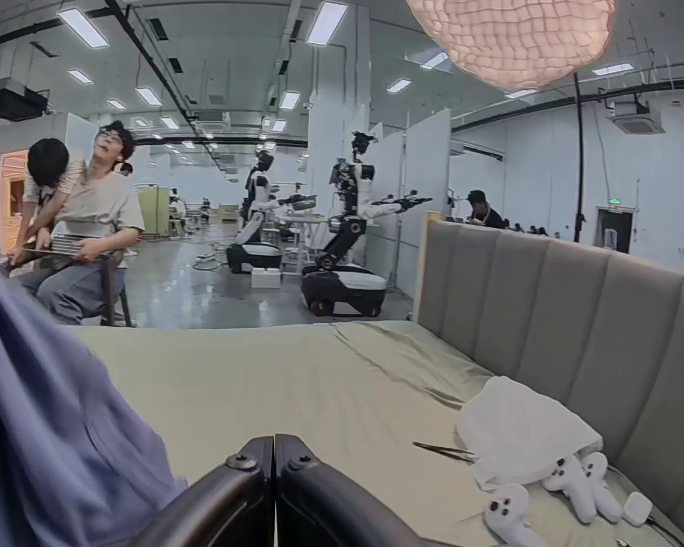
How much is the distance from pixel (459, 523) to pixel (303, 28)?
[1] 90cm
[2] 357cm
[3] 180cm
[4] 711cm
Answer:
4
What depth would a depth sensor at the camera report for pixel (166, 169)?
[1] 332cm
[2] 652cm
Answer:
2
At what distance from the camera does pixel (131, 34) appear?
[1] 718cm
[2] 496cm
[3] 1040cm
[4] 342cm
Answer:
4
Estimate how far from the lens pixel (289, 355) is.
[1] 82cm
[2] 21cm
[3] 52cm
[4] 33cm
Answer:
1
From the camera, how far is pixel (303, 28)?
[1] 830cm
[2] 531cm
Answer:
2
